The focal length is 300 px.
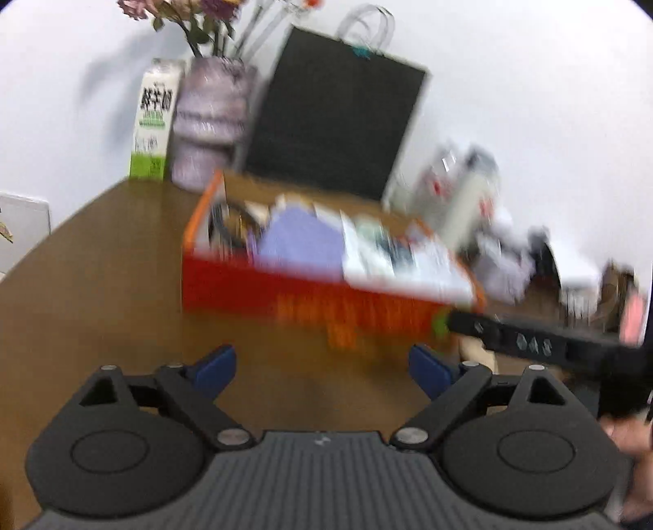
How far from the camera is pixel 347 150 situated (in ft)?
1.555

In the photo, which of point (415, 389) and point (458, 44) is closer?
point (415, 389)

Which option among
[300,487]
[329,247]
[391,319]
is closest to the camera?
[300,487]

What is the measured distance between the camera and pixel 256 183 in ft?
1.357

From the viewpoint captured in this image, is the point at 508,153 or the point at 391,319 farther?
the point at 508,153

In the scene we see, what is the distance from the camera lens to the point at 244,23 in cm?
40.7

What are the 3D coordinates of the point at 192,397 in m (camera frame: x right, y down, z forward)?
(-0.037, 0.034, 0.074)

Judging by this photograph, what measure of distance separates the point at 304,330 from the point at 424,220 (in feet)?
1.382

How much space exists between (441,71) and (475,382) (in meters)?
0.631

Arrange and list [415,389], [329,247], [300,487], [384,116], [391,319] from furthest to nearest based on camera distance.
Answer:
[384,116] → [329,247] → [391,319] → [415,389] → [300,487]

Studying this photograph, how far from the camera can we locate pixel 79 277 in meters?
0.237

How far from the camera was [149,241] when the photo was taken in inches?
12.84

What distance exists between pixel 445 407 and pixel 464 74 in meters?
0.669

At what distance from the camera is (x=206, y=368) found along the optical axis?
0.360ft

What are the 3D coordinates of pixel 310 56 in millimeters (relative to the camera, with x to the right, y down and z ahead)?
(-22, -344, 393)

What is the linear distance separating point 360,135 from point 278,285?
334 millimetres

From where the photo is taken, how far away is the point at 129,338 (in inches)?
8.25

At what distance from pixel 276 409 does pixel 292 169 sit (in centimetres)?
39.1

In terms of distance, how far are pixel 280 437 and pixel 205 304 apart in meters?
0.214

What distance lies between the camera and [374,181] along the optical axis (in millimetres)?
502

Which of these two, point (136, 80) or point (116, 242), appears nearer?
point (116, 242)

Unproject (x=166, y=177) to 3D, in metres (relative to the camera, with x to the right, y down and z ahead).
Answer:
(-0.295, -0.179, 0.494)

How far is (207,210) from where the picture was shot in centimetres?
29.6
